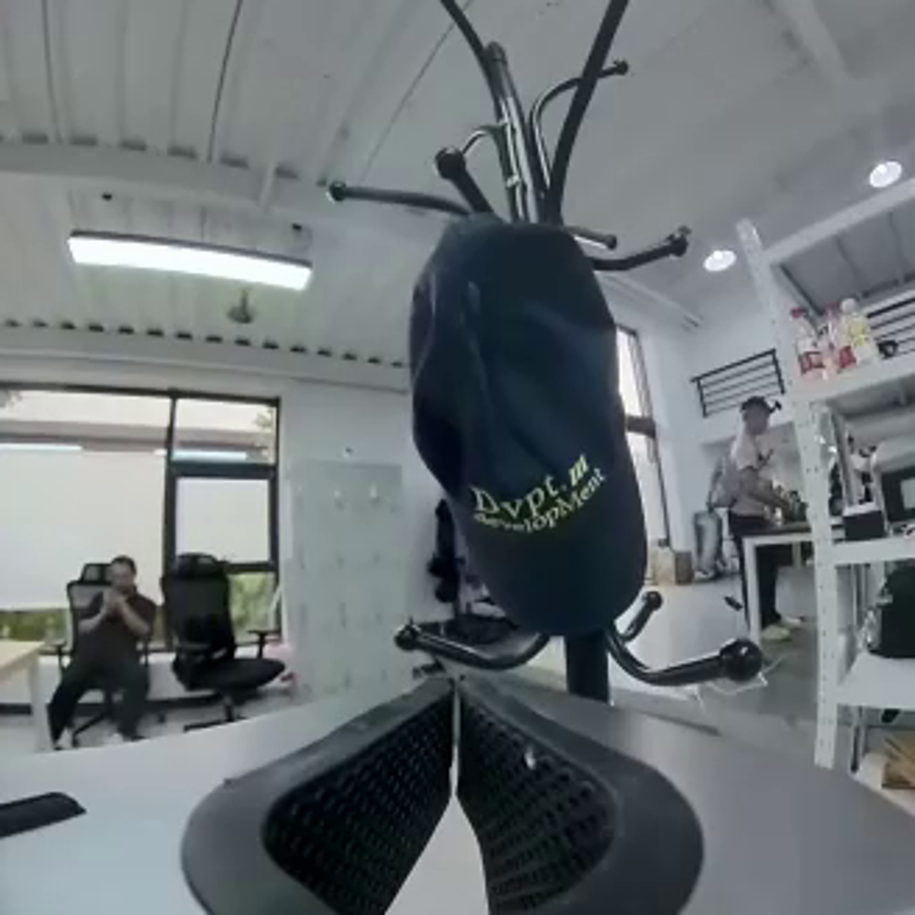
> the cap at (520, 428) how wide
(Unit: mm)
~114 mm.
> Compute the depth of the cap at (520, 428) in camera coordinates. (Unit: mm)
~206 mm.
